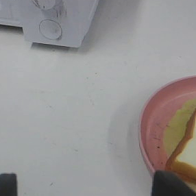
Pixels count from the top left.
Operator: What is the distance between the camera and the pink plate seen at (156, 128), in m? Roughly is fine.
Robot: 0.45 m
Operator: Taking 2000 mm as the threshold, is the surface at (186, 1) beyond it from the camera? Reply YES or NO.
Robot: NO
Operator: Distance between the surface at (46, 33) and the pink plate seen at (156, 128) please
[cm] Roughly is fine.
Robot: 22 cm
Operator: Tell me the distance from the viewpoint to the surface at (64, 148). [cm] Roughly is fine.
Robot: 43 cm
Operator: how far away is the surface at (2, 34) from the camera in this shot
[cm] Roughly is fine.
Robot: 59 cm
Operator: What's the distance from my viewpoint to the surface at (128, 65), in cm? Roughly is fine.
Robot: 54 cm
